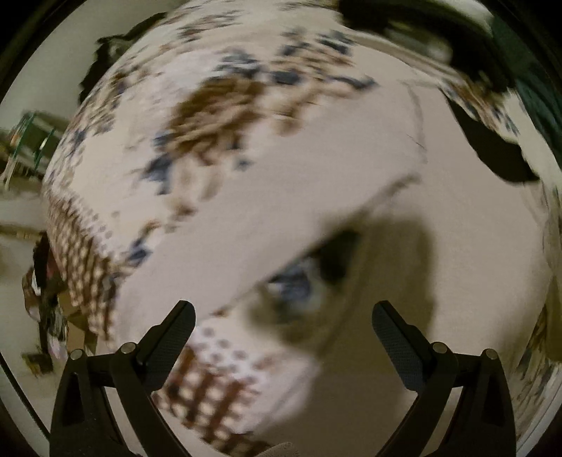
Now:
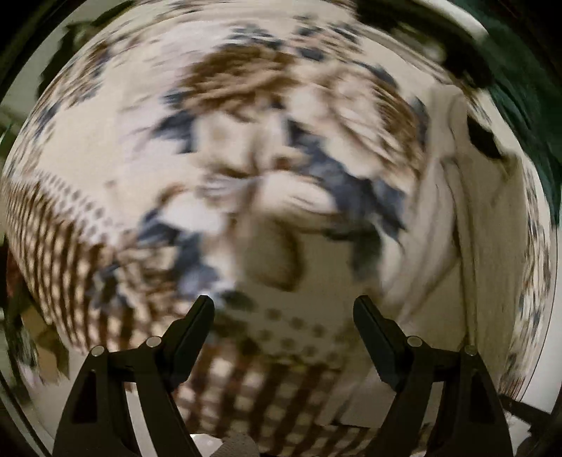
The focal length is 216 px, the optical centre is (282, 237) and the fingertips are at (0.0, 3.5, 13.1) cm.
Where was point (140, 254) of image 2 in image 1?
[129, 270]
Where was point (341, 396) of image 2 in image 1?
[262, 413]
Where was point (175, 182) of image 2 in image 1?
[154, 219]
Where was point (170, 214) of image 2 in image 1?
[149, 243]
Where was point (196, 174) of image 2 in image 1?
[166, 213]
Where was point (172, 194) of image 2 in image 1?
[152, 228]
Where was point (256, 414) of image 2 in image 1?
[193, 405]
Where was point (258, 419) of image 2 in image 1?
[195, 409]
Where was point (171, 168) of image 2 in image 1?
[152, 207]
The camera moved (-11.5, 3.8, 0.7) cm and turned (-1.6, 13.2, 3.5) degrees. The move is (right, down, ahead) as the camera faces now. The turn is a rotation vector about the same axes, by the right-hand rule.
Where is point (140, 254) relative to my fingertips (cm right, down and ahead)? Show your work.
Same point in image 1: (129, 270)
Lens distortion: too large to triangulate
Depth ≈ 18.6 cm
Right of the camera ≈ -14.5 cm
Down from the camera ≈ 1.8 cm
From the fingertips = (right, down, depth) − fingertips = (-14.5, 1.8, 18.6) − (0.0, 3.5, 13.1) = (-14.5, -1.7, 5.5) cm
Between the fingers? no
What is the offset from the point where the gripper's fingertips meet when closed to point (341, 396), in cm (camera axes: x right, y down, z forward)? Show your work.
Same point in image 1: (262, 413)
Lens distortion: too large to triangulate
Depth ≈ 17.5 cm
Right of the camera ≈ 6.3 cm
Down from the camera ≈ 16.8 cm
From the fingertips = (right, down, depth) − fingertips = (6.3, 16.8, 17.5) − (0.0, 3.5, 13.1) = (6.3, 13.3, 4.4) cm
Between the fingers? no
